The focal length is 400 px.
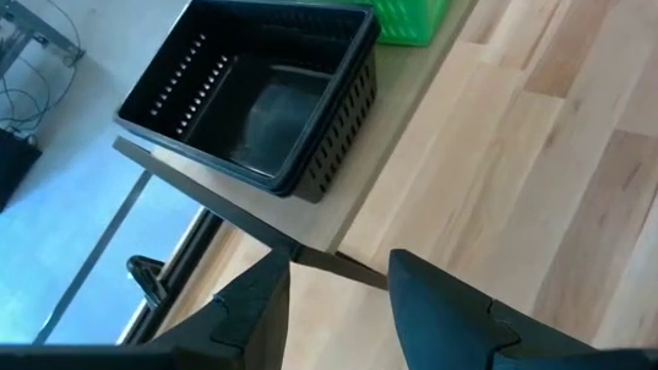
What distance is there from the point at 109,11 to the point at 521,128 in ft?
10.34

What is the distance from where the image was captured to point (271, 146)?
281 millimetres

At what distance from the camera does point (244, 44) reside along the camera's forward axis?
12.17 inches

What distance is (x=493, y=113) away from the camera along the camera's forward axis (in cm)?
39.4

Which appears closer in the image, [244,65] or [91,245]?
[244,65]

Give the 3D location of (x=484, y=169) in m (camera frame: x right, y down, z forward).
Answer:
(0.144, -0.014, 0.376)

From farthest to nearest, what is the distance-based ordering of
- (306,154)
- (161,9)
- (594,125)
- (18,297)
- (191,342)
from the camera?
(161,9) → (18,297) → (594,125) → (306,154) → (191,342)

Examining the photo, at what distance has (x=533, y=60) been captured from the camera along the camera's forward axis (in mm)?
401

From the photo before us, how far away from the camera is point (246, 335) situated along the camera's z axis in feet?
0.20

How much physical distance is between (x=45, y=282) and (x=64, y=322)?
0.30 metres

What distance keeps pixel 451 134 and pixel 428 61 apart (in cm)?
15.0

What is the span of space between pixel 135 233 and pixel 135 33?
55.19 inches

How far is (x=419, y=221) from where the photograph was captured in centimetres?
37.9

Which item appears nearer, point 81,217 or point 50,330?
point 50,330

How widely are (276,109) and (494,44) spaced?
0.27 metres

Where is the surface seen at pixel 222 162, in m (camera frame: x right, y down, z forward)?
(-0.060, -0.013, 0.221)

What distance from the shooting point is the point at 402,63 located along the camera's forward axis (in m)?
0.27

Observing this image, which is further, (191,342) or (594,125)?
(594,125)

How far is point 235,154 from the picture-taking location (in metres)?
0.29

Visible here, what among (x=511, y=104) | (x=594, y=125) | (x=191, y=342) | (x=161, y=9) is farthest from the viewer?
(x=161, y=9)

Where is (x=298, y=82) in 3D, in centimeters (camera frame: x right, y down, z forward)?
(-2.3, -7.4, 29.2)

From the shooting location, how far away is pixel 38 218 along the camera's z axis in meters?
2.15

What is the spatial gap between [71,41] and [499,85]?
10.663ft
